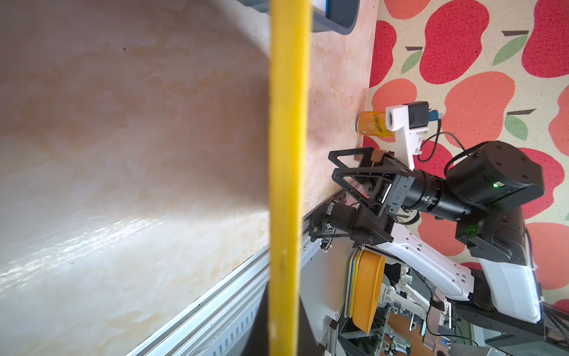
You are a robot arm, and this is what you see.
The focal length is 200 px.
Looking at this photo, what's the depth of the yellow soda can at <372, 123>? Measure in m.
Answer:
Its depth is about 0.55 meters.
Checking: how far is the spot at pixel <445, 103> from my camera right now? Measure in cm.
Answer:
I'd estimate 57 centimeters.
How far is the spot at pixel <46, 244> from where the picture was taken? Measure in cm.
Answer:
Somewhere near 14 centimeters.
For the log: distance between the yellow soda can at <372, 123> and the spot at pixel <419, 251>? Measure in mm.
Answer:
Straight line: 318 millimeters.
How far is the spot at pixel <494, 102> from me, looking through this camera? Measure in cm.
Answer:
It's roughly 51 centimeters from the lens.
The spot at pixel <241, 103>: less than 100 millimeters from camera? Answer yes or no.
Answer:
No
